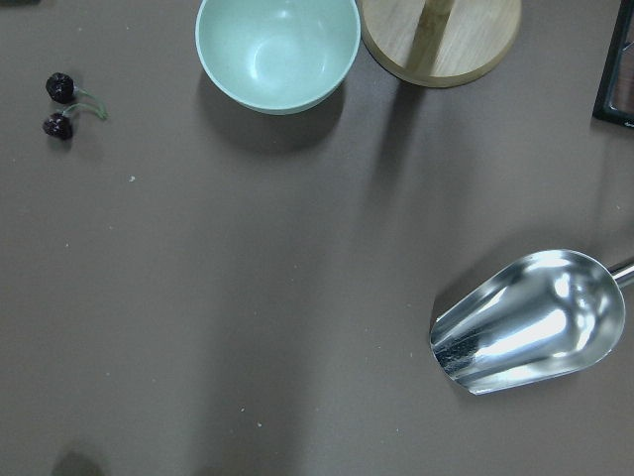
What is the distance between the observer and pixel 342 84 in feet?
1.388

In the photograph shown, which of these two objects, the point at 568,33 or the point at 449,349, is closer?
the point at 449,349

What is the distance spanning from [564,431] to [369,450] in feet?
0.541

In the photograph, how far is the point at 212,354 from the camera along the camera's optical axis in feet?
1.317

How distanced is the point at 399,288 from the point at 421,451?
0.455 feet

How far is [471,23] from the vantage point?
0.414 m

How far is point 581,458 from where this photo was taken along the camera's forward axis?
38.3cm

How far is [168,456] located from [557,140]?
1.447ft

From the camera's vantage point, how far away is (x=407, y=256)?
1.329 ft

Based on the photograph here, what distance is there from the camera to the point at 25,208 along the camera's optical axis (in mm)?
420

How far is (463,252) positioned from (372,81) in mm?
176

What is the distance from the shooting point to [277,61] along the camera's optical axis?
41.8 cm

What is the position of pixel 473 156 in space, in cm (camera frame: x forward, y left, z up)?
(41.2, -13.9, 7.2)

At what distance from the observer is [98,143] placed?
424mm

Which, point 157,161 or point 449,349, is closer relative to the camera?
point 449,349

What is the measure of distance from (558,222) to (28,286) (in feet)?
1.566

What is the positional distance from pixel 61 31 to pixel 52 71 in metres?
0.041

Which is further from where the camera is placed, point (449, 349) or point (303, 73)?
point (303, 73)

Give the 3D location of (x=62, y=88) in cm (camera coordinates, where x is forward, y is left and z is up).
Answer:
(41.1, 23.0, 13.3)

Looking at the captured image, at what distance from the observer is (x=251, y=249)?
0.410 meters

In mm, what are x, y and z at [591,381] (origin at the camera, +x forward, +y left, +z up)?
(390, -234, -124)
